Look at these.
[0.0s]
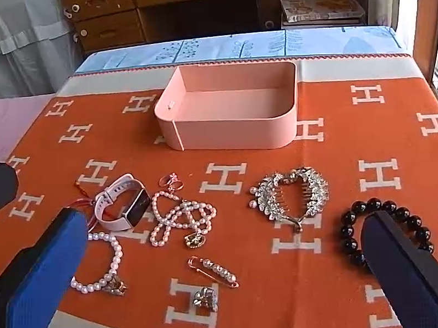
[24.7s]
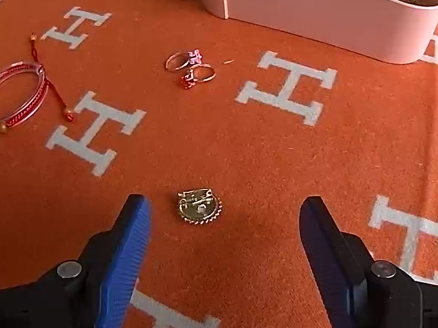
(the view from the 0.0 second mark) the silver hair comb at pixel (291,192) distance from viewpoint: 34 cm.
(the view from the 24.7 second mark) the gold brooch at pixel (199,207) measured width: 2 cm.
